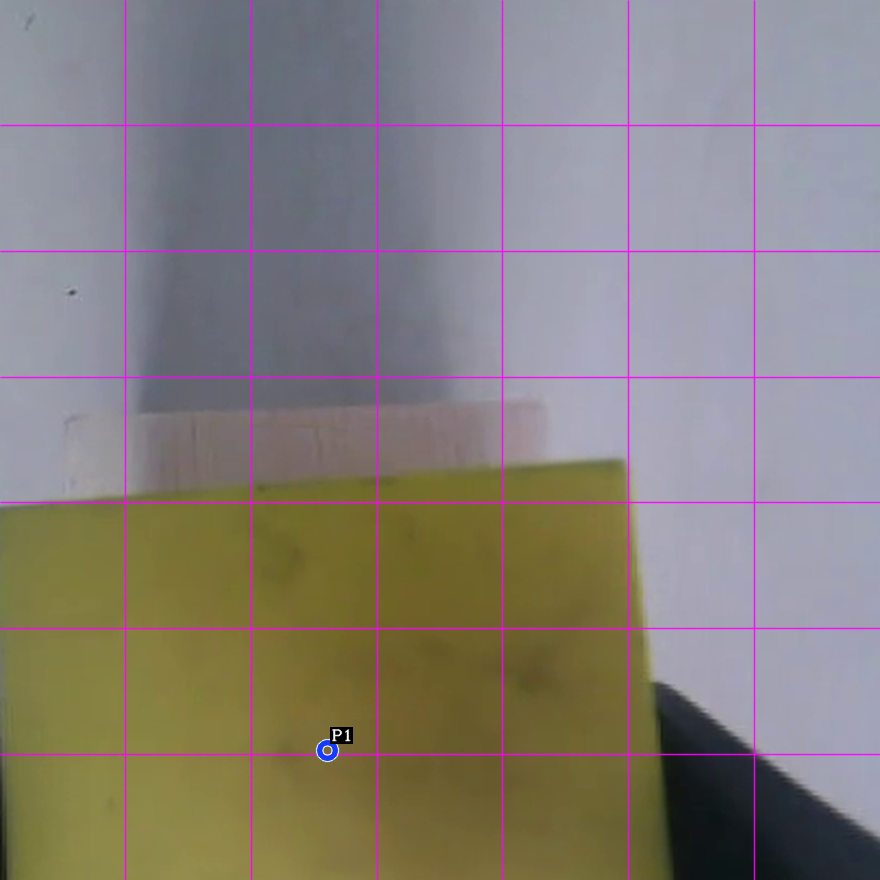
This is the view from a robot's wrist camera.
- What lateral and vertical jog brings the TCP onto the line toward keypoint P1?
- left by 0.1 centimeters and up by 1.6 centimeters
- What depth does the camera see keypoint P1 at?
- about 9.7 centimeters
